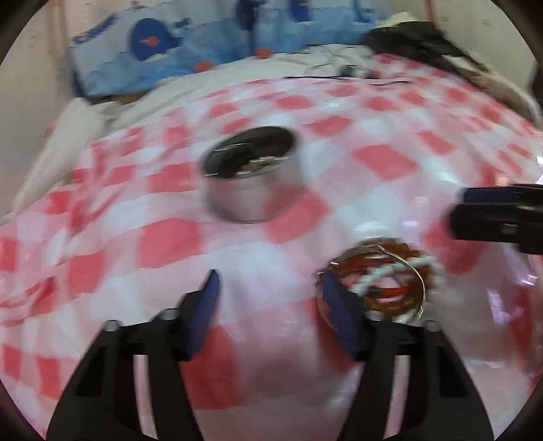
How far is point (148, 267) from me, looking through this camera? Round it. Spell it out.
thirteen centimetres

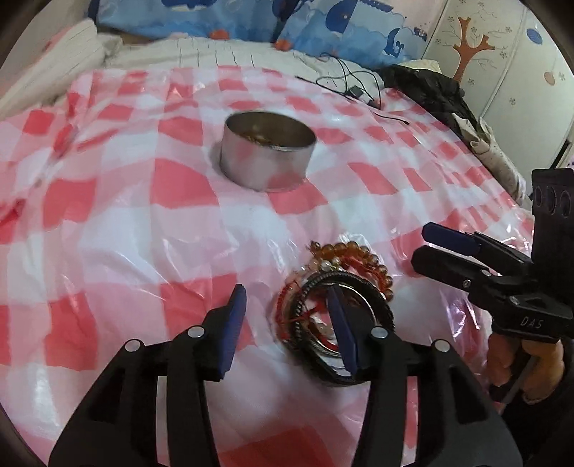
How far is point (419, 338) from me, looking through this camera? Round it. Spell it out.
thirteen centimetres

